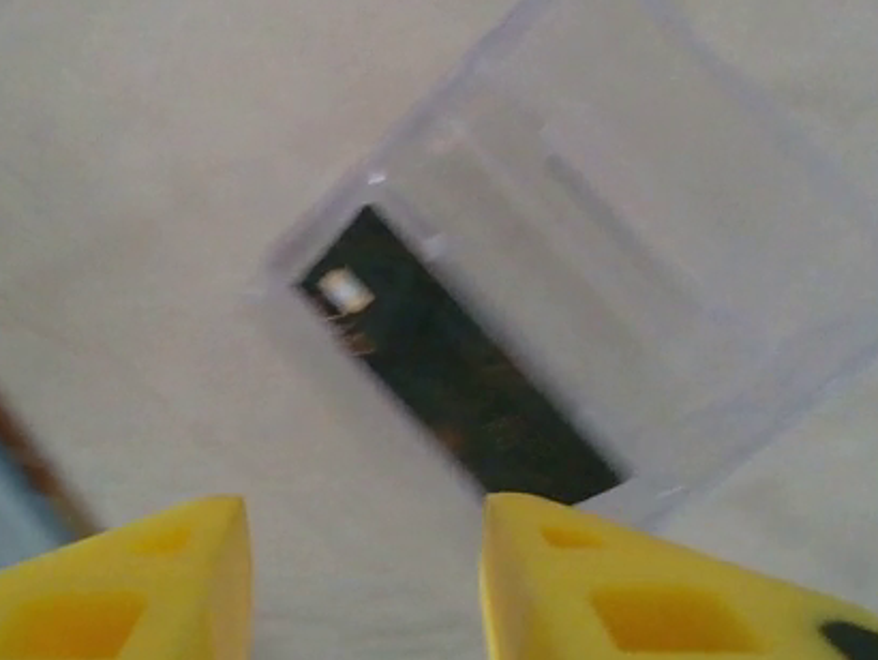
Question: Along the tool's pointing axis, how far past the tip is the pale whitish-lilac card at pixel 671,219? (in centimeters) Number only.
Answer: 14.0

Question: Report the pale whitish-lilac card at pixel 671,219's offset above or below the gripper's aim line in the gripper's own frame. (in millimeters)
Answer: down by 29

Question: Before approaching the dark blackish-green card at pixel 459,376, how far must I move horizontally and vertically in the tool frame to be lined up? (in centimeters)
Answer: right by 2.5 and down by 5.6

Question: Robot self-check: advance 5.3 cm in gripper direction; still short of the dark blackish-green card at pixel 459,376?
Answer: yes

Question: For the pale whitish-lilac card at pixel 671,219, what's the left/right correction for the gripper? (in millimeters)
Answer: right by 86

